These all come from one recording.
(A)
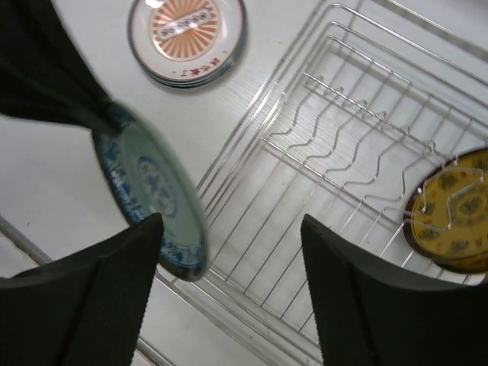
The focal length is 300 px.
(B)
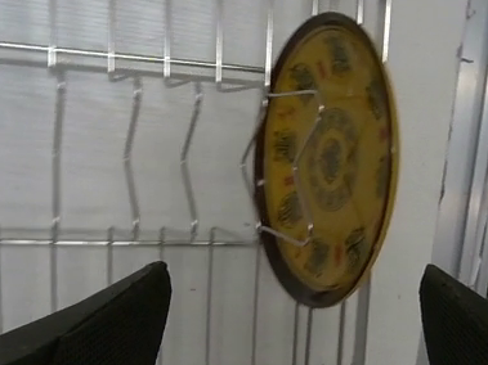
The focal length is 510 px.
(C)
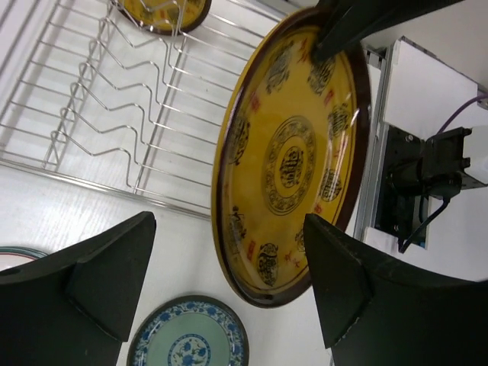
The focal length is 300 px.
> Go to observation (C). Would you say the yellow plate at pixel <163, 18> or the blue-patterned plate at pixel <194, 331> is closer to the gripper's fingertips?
The blue-patterned plate.
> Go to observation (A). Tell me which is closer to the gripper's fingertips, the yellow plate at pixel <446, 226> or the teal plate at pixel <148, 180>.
The teal plate.
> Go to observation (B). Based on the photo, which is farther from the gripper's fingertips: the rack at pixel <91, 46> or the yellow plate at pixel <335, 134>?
The rack.
